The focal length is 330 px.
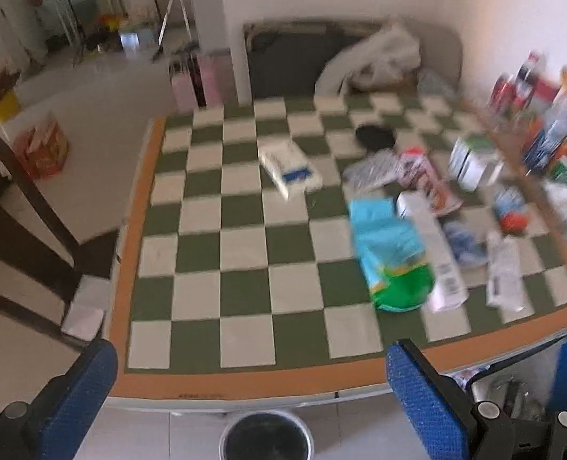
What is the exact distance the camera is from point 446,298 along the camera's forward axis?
42.9 centimetres

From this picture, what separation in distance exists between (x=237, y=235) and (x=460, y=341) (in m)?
0.40

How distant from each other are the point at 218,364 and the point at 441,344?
1.054 feet

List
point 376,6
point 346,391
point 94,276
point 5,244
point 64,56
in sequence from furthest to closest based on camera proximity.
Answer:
1. point 64,56
2. point 376,6
3. point 94,276
4. point 5,244
5. point 346,391

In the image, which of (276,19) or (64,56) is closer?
(276,19)

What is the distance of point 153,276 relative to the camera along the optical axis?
0.49 meters

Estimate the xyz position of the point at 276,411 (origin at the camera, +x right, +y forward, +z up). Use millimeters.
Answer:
(-9, 767, -480)

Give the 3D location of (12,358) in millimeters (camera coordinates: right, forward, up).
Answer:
(-1237, 1024, -590)

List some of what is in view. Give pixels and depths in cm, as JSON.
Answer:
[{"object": "blue-green bag", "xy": [391, 252], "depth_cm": 46.4}, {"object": "round bin", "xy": [267, 451], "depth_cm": 82.2}, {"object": "white-blue box", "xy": [290, 167], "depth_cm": 62.0}, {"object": "long white box", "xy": [434, 246], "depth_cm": 47.5}, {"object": "green-and-white checkered table", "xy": [195, 268], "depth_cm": 50.0}, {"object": "folding bed", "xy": [301, 55], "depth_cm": 123.3}]

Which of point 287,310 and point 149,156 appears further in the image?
point 149,156

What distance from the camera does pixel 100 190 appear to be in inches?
63.83

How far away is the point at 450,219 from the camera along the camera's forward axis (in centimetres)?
54.9

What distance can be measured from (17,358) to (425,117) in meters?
1.82

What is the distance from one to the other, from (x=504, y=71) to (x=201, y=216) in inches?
44.74

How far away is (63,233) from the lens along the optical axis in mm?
845

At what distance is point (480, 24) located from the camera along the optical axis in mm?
892

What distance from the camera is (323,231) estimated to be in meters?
0.54

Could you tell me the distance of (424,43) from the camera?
1.12m
